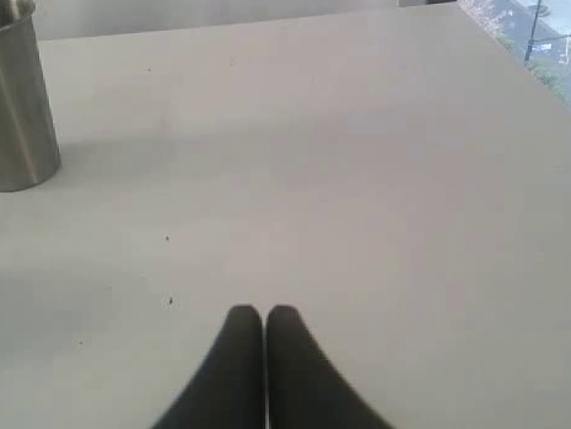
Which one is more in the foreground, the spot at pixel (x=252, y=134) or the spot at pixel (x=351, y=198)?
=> the spot at pixel (x=351, y=198)
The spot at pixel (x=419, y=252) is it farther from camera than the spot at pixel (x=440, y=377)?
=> yes
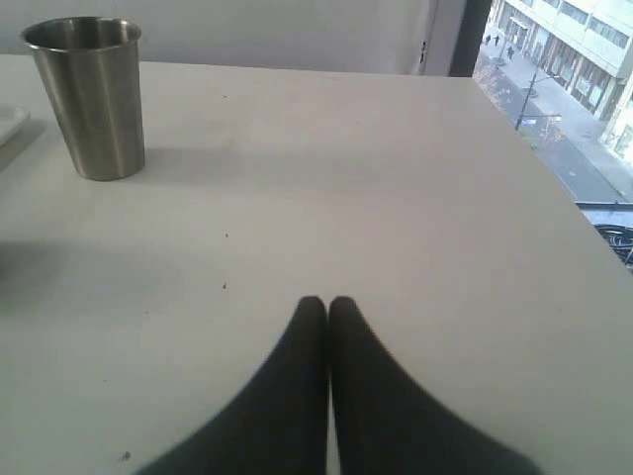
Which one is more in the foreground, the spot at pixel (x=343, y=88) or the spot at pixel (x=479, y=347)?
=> the spot at pixel (x=479, y=347)
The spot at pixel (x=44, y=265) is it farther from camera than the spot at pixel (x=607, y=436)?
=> yes
